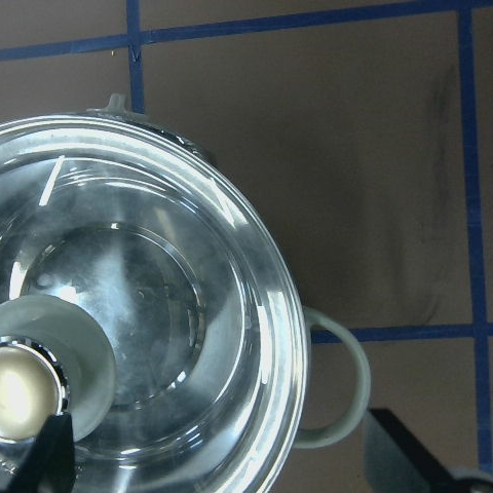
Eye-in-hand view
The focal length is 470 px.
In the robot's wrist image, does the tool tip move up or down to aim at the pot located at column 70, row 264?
up
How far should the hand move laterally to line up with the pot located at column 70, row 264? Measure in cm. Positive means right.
-8.7
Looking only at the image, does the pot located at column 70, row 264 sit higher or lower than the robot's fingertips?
higher
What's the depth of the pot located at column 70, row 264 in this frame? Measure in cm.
32.7
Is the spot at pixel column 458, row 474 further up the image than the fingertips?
no
